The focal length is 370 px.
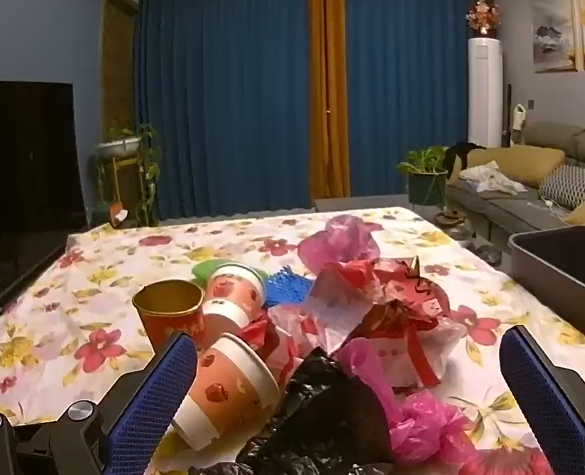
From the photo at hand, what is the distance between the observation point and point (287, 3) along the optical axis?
2.98m

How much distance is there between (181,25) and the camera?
297.7cm

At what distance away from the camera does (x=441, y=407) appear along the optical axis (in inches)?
8.82

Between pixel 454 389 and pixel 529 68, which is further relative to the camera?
pixel 529 68

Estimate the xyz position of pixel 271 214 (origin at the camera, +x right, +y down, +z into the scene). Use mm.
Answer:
(-201, -214, 3486)

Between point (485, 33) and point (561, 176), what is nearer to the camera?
point (561, 176)

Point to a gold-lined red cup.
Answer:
(167,309)

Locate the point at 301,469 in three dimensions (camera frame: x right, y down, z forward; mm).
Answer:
(0, 139, 191)

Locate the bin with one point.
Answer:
(578, 269)

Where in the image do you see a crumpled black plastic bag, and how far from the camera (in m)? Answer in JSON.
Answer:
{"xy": [316, 440], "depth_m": 0.214}

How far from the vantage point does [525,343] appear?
0.09m

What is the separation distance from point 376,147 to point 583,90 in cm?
200.9

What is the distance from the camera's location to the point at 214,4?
2938 mm

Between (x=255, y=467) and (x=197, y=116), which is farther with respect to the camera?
(x=197, y=116)

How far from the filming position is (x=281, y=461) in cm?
19.9

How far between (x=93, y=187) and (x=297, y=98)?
1.97m

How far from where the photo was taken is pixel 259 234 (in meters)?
0.74

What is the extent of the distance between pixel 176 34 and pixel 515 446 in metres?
3.70

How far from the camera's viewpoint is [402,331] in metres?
0.29

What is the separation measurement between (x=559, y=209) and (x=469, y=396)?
2.20 metres
